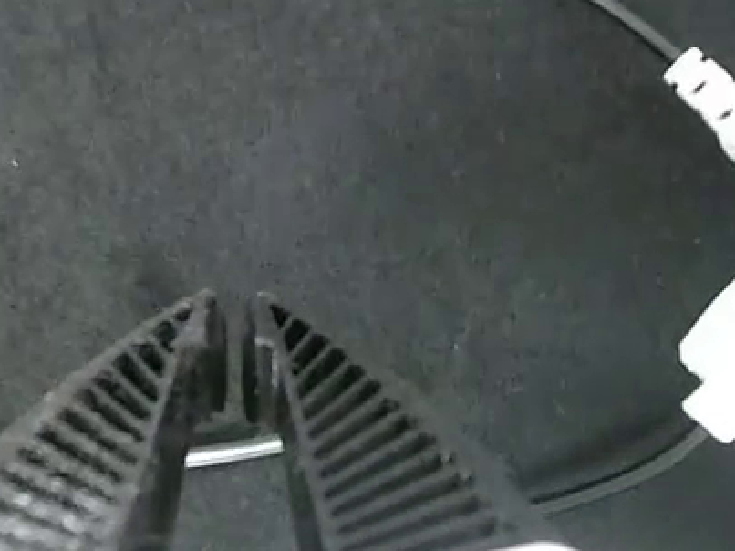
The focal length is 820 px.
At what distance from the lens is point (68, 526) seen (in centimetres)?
8.7

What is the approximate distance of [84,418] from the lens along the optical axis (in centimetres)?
10.0

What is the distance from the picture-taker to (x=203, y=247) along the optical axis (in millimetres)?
219

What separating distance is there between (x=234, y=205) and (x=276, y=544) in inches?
3.52

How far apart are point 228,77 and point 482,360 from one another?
10.1 cm

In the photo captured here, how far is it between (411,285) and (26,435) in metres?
0.134

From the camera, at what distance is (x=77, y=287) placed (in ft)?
0.729

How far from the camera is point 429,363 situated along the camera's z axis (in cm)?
21.8

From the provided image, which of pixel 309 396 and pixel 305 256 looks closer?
pixel 309 396

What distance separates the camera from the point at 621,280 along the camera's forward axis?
21.6 centimetres

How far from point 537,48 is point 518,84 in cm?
1.1

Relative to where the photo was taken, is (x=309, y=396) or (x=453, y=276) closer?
(x=309, y=396)

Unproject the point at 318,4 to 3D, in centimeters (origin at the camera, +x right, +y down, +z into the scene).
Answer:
(-1.3, -7.3, 21.7)

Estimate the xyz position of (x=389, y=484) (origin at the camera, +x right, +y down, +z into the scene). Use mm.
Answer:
(2, 24, 96)

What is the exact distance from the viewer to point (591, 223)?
217mm

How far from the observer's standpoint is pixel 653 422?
215 mm
